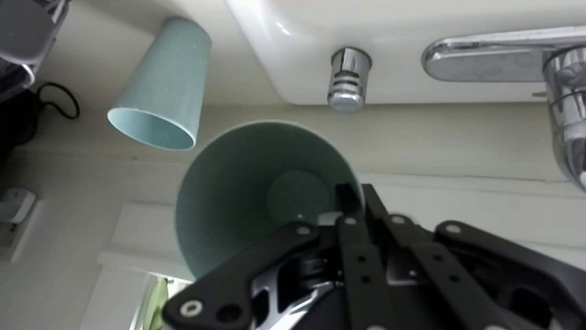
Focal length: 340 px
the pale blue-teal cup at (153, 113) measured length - 14.4 cm
